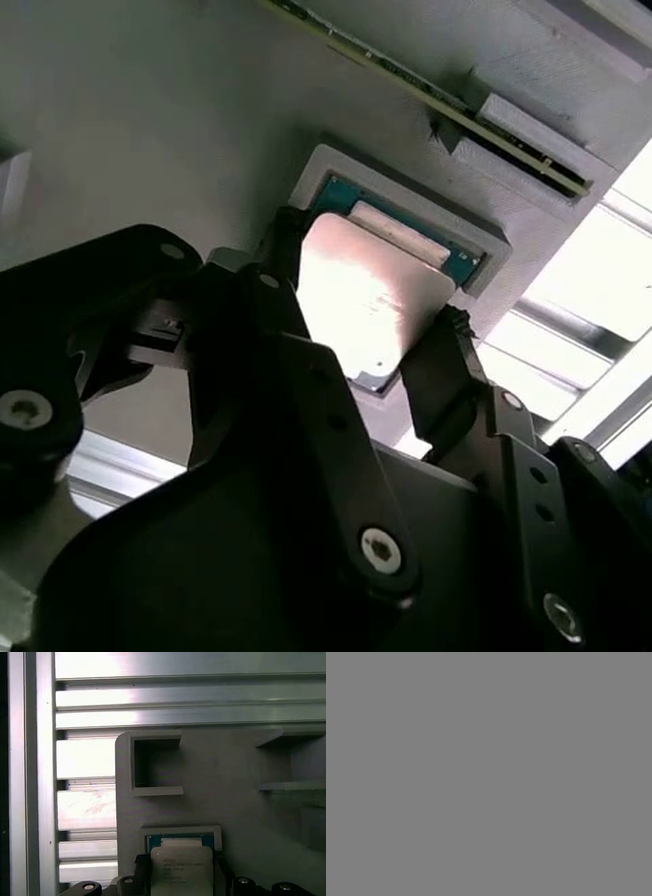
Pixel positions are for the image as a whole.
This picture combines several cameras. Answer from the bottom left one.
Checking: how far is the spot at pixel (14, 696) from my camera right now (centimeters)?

17.6

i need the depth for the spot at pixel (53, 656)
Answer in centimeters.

18.0

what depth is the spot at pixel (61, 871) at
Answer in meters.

0.170

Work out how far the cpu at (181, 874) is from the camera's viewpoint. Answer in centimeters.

14.7

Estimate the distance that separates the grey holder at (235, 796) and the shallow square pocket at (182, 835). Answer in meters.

0.050

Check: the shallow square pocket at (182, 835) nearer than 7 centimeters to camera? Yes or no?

No.

